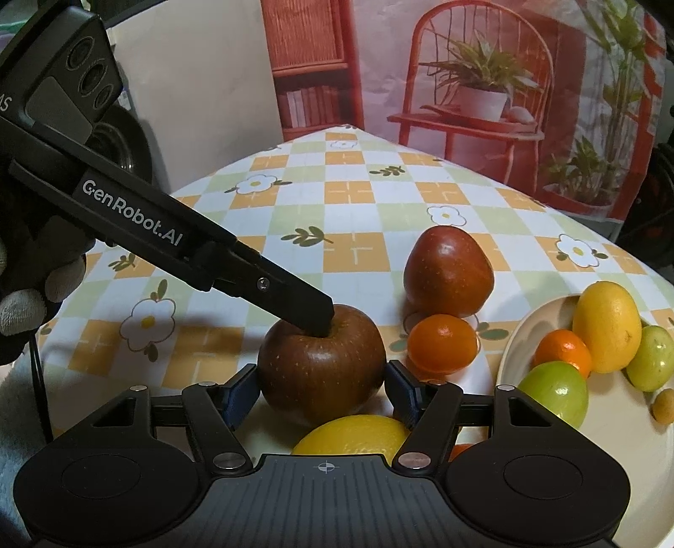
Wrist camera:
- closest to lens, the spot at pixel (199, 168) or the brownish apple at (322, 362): The brownish apple at (322, 362).
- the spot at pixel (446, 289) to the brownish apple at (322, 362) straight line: 3.8 inches.
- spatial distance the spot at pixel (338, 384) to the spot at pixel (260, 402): 3.3 inches.
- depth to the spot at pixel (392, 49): 22.1 inches.
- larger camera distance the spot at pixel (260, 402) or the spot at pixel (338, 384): The spot at pixel (260, 402).
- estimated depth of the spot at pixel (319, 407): 4.7 inches.
